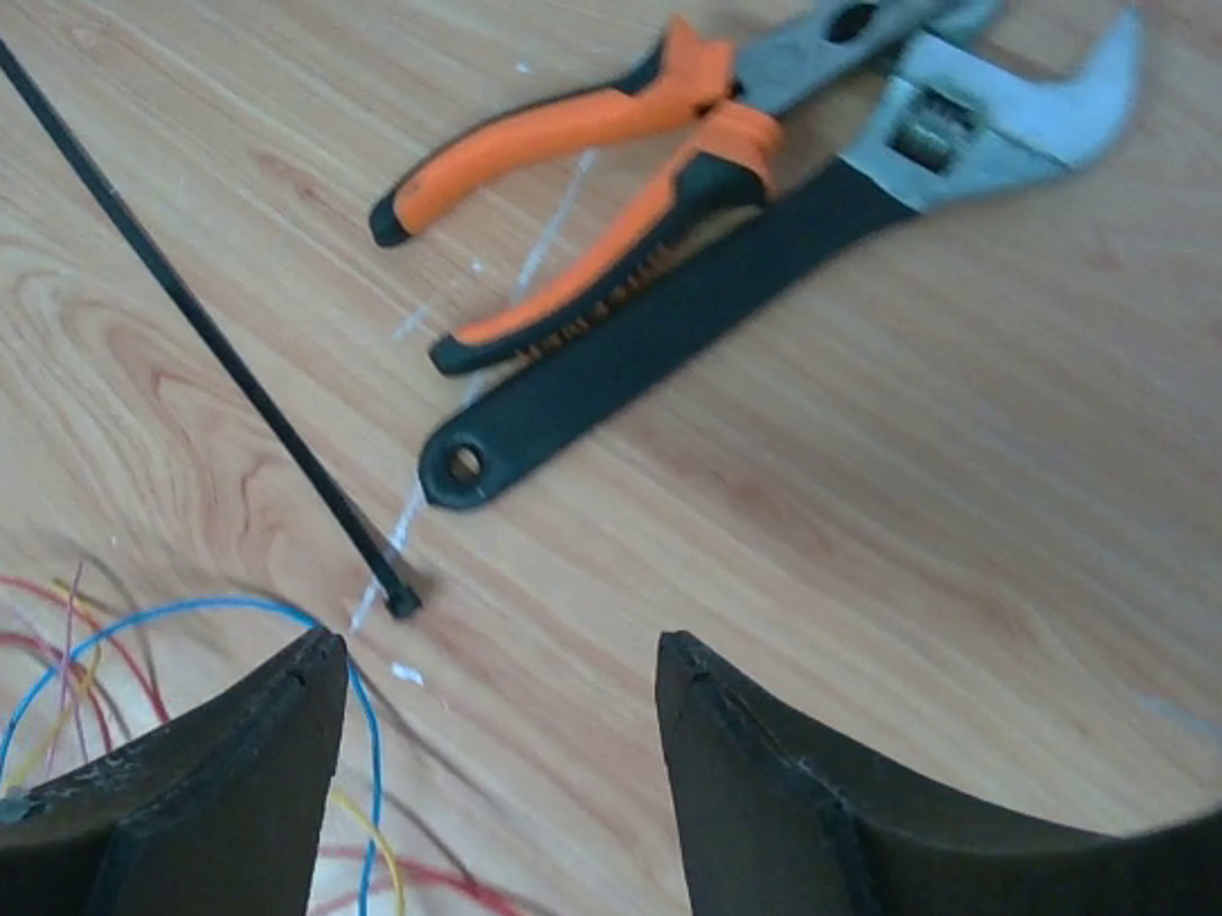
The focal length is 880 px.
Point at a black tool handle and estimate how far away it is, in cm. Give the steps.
Pixel: (507, 433)
Endpoints: (424, 490), (877, 184)
Apparent size = √((877 − 424)² + (490 − 184)²) = 547 px
True size ≈ 13.1 cm
Depth = focal length × true size ÷ apparent size = 880 × 13.1 ÷ 547 = 21.1 cm
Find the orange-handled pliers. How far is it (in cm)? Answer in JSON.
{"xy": [698, 79], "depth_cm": 19.9}
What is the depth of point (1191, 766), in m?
0.20
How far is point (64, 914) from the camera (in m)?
0.06
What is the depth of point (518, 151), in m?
0.21
